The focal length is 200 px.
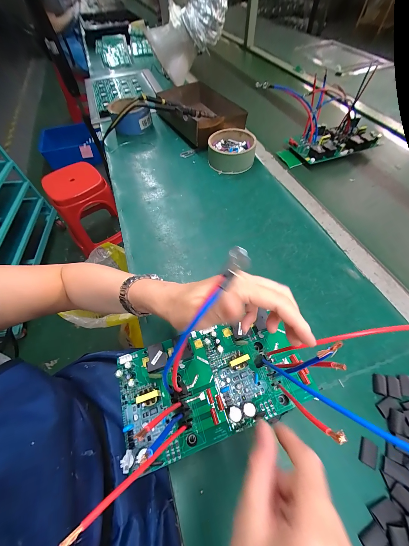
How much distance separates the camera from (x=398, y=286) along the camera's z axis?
1.144ft

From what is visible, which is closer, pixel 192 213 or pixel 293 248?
pixel 293 248

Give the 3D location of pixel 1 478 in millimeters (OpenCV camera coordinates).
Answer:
(-125, 127, 126)

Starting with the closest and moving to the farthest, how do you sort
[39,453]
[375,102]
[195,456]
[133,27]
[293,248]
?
[39,453]
[195,456]
[293,248]
[375,102]
[133,27]

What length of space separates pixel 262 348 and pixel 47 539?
0.252m

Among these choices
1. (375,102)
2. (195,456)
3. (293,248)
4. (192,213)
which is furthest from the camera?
(375,102)

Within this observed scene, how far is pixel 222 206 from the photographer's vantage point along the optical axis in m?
0.471

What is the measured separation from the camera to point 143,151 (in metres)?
0.615

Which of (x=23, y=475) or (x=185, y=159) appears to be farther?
(x=185, y=159)

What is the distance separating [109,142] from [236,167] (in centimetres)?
42.2

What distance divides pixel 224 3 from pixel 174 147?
19.04 inches

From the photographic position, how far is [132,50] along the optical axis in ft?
3.743

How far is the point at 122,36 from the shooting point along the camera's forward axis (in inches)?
49.92

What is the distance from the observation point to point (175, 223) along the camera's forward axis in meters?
0.448

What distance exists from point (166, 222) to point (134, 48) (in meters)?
1.331

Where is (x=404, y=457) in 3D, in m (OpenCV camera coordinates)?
(0.226, 0.208, 0.231)

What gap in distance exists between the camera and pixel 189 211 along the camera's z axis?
47.1 centimetres

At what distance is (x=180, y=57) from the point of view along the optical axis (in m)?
0.710

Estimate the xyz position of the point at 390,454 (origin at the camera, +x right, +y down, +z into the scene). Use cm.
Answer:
(21.3, 20.8, 23.4)

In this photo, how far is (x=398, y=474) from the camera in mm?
223

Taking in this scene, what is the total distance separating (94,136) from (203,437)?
1900 mm

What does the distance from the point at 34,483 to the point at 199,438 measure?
15.1 centimetres

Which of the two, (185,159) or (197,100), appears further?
(197,100)
